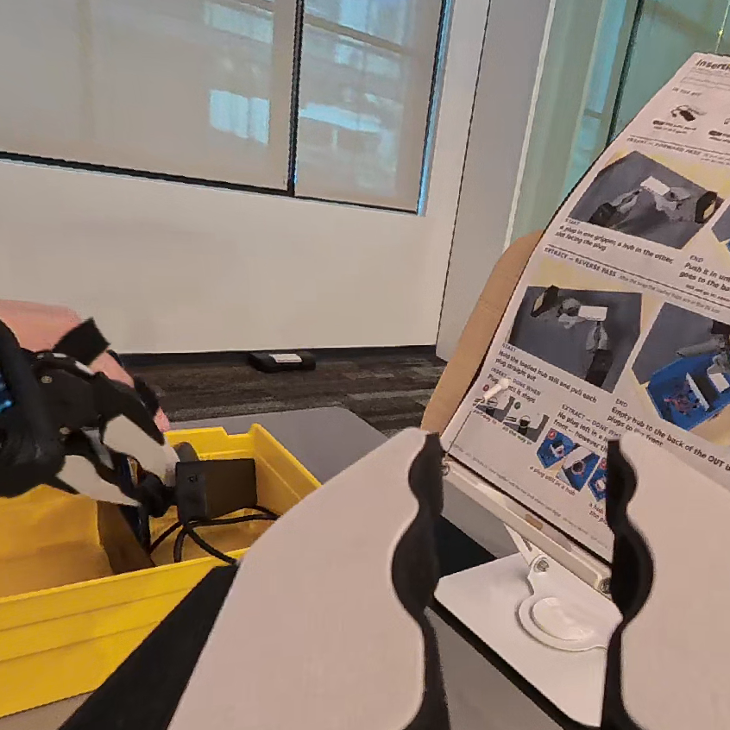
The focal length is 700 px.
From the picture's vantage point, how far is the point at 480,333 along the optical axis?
63.6cm

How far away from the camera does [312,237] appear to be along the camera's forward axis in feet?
11.526

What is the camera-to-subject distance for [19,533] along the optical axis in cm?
65.4

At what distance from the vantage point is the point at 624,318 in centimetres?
51.9

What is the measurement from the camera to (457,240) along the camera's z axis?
389.2 cm

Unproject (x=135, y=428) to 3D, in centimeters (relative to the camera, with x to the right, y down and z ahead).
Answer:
(-16.0, 5.2, 56.3)

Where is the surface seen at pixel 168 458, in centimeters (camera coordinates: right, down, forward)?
(-14.5, 7.8, 58.8)

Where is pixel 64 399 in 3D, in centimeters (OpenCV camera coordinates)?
(-19.2, 2.9, 53.0)

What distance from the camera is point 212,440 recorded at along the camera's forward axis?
0.721m

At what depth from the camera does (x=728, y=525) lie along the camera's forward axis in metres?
0.089

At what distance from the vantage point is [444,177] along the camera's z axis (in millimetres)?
3783

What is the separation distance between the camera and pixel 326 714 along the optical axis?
0.071m
